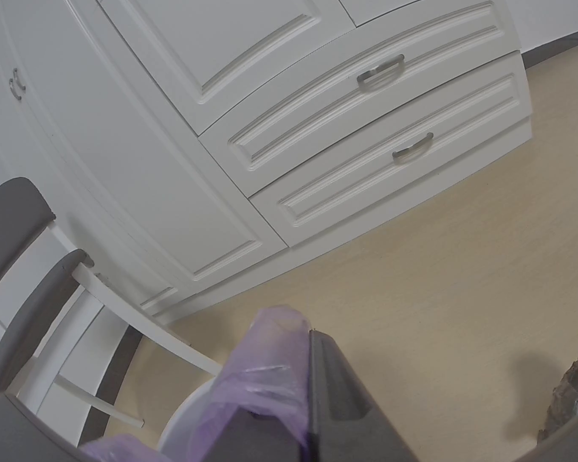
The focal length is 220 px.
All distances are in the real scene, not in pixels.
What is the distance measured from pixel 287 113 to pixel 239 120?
0.100m

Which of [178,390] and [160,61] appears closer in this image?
[160,61]

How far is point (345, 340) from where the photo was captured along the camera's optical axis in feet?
1.306

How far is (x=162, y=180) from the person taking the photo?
1.663 feet

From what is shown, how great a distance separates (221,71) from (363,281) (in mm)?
539

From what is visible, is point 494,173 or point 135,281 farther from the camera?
point 135,281

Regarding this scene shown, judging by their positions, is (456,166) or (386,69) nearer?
(386,69)

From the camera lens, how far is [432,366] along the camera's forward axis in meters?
0.264

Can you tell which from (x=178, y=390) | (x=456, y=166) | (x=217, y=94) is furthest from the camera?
(x=178, y=390)

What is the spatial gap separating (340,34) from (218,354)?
32.75 inches

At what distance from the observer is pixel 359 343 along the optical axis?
373mm

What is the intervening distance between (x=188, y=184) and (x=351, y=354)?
517 millimetres

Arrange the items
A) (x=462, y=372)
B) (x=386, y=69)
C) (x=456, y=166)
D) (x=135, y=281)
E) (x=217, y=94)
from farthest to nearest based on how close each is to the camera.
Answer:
(x=135, y=281) > (x=456, y=166) > (x=217, y=94) > (x=386, y=69) > (x=462, y=372)

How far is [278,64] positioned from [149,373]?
3.582ft

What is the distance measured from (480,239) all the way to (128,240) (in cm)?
94.6

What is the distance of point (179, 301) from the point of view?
2.564 feet

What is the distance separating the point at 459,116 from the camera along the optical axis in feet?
1.250

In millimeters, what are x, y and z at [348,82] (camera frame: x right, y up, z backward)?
(113, 290, -368)

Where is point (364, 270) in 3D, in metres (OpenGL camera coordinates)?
(0.177, -0.095, -0.496)

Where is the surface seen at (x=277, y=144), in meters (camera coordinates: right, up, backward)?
(-0.027, 0.185, -0.451)

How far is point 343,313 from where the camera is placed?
44.6 centimetres

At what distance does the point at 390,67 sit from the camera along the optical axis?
0.340 m

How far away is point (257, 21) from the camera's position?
313mm
